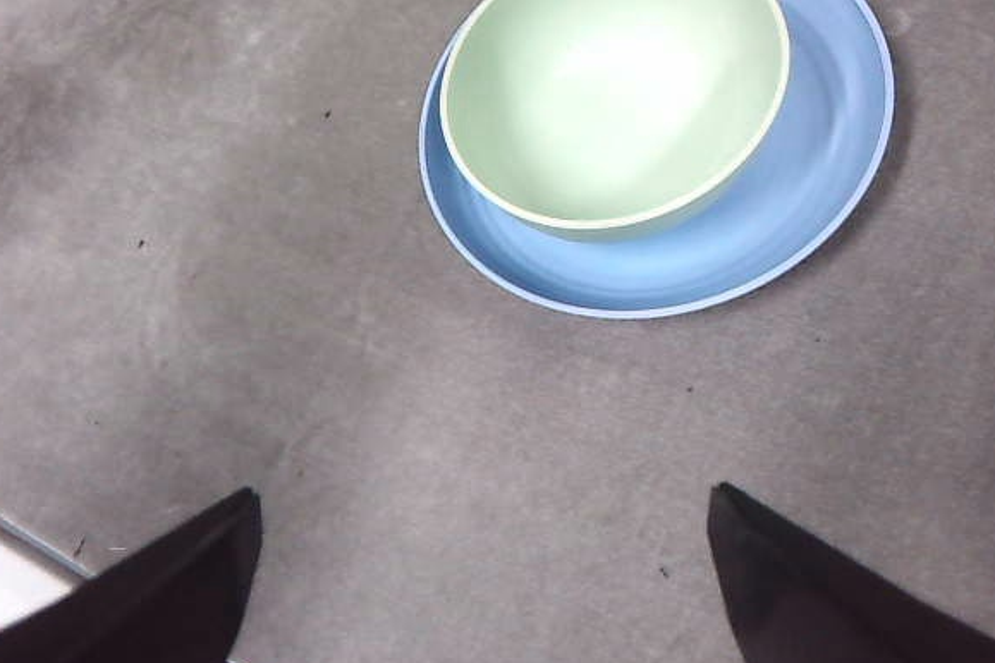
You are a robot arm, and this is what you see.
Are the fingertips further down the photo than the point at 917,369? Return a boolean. True.
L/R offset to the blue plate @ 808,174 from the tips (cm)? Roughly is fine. About 14 cm to the right, I think.
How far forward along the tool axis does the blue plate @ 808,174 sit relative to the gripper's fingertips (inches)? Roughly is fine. Close to 9 in.
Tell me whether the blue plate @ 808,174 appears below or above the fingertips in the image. In the image, the blue plate @ 808,174 is above the fingertips.
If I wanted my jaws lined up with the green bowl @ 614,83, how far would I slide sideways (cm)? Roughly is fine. Roughly 6 cm to the right for the green bowl @ 614,83.
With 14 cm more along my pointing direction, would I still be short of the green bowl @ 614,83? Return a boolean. True
